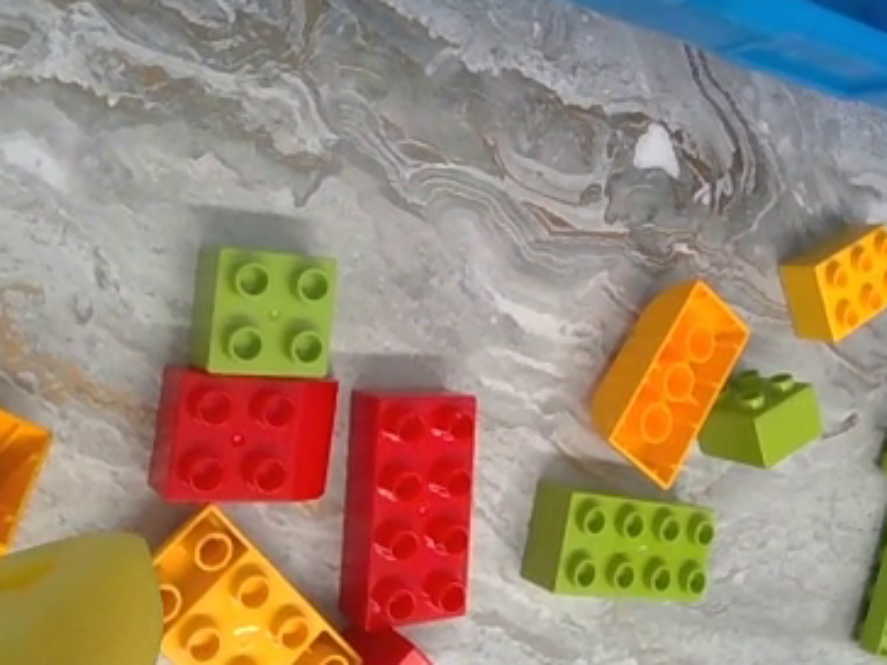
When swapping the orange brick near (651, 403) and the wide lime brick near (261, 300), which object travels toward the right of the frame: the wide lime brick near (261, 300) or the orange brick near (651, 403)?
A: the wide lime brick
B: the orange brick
A
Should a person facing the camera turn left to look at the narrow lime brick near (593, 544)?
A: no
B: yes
B
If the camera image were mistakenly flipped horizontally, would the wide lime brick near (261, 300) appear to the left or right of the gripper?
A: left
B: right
B
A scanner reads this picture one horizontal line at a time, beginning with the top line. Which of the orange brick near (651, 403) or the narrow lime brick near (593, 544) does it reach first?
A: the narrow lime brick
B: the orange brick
B
